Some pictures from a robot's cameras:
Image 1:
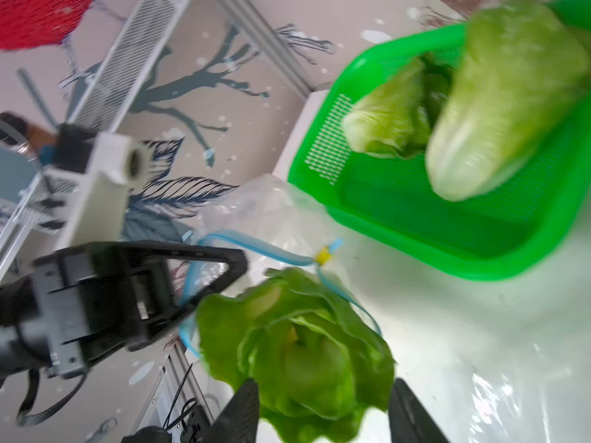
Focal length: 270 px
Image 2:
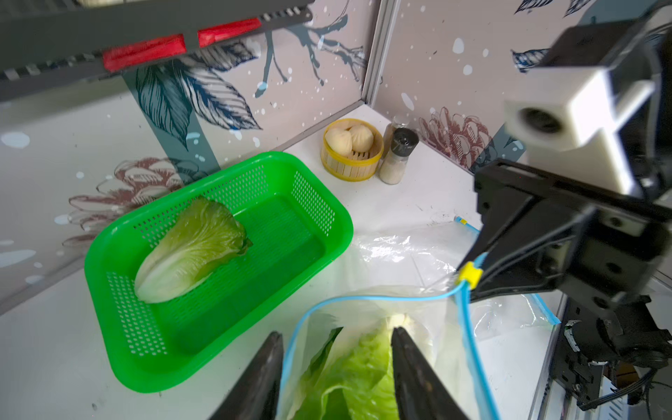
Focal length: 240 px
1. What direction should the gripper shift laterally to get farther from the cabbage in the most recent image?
right
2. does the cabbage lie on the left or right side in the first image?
right
